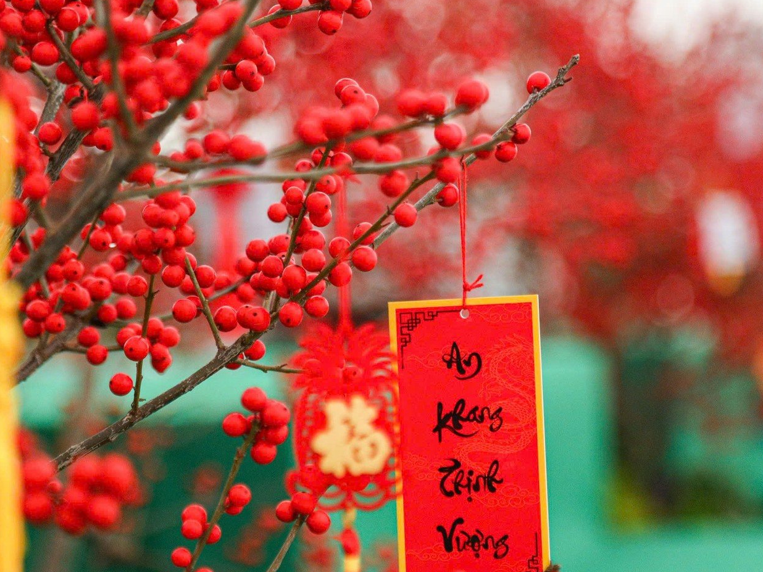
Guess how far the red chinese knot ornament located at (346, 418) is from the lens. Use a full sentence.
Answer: The distance from the camera to the red chinese knot ornament located at (346, 418) is 43.9 centimeters.
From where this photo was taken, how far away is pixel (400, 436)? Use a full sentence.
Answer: Looking through the camera, pixel (400, 436) is about 45.3 centimeters away.
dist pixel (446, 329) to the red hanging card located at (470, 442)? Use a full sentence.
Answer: In the real scene, pixel (446, 329) and the red hanging card located at (470, 442) are separated by 3.9 centimeters, point to point.
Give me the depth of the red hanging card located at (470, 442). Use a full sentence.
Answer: From where the picture was taken, the red hanging card located at (470, 442) is about 45.7 centimeters away.
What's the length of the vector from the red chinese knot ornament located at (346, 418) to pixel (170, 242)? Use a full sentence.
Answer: The real-world distance between the red chinese knot ornament located at (346, 418) and pixel (170, 242) is approximately 8.1 centimeters.
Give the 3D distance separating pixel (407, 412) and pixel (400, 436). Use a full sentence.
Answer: The distance from pixel (407, 412) to pixel (400, 436) is 0.9 centimeters.
